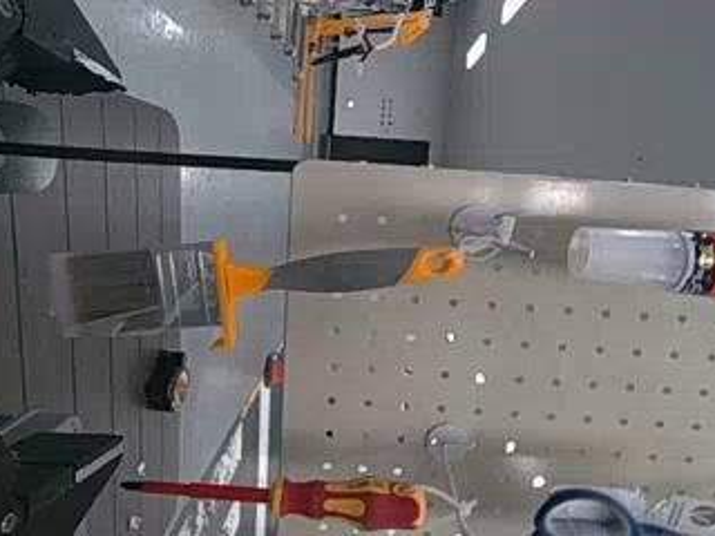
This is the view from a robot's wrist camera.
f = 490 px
Q: What's the range from the camera to the spot at pixel (644, 264)?
A: roughly 263 millimetres
Q: Find the difference in distance from the camera, the spot at pixel (101, 405) versus the spot at pixel (615, 260).
A: roughly 364 millimetres
Q: Pick the farther one: the spot at pixel (141, 173) or the spot at pixel (508, 262).
A: the spot at pixel (141, 173)
Q: Estimate, in the real 3D scene, the distance from the spot at pixel (568, 383) to the spot at pixel (644, 264).
A: roughly 145 millimetres
Q: Is the spot at pixel (568, 383) less than 800 millimetres away from where the picture was taken?
A: yes
Q: Report the depth value at the spot at pixel (369, 407).
A: roughly 383 millimetres
